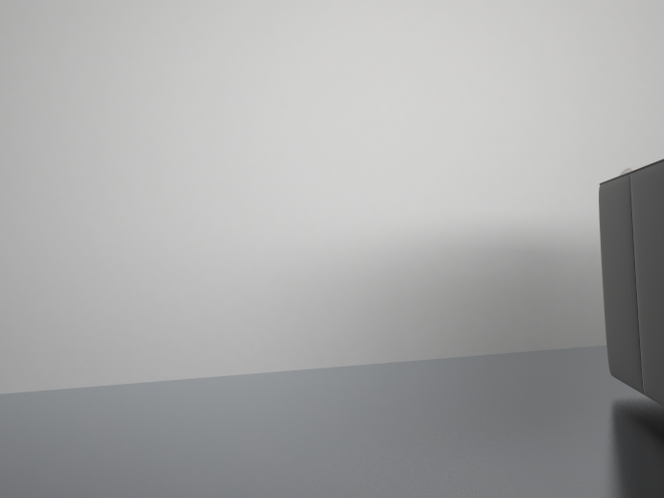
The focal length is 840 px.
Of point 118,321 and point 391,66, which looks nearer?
point 118,321

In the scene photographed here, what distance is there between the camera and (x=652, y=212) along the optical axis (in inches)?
81.8

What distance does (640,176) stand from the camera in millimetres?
2188

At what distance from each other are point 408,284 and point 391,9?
1.21 meters

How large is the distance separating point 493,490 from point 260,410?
1095 mm

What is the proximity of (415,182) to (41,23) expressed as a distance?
163 centimetres

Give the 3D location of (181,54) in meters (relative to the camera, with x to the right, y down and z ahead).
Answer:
(-0.60, -0.78, 3.35)

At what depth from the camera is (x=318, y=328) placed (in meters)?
3.51

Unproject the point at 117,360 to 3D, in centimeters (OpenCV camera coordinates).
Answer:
(-79, 41, 325)

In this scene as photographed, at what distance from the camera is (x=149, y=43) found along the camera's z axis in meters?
3.30

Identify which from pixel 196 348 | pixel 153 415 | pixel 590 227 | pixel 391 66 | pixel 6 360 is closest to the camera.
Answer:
pixel 153 415

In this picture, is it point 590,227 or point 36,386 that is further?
point 590,227

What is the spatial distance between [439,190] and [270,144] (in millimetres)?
791

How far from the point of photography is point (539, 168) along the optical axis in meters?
3.88

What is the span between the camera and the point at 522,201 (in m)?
3.85

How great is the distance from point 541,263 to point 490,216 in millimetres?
338

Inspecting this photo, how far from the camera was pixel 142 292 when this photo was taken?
3.29 meters

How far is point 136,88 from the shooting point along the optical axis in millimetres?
3289

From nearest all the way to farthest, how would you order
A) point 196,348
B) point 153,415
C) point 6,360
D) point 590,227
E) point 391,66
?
point 153,415 → point 6,360 → point 196,348 → point 391,66 → point 590,227

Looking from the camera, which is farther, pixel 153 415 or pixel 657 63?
pixel 657 63

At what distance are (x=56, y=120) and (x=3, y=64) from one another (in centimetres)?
27

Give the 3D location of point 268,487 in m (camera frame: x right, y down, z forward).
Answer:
(-0.12, 0.46, 1.72)

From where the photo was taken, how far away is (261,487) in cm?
172
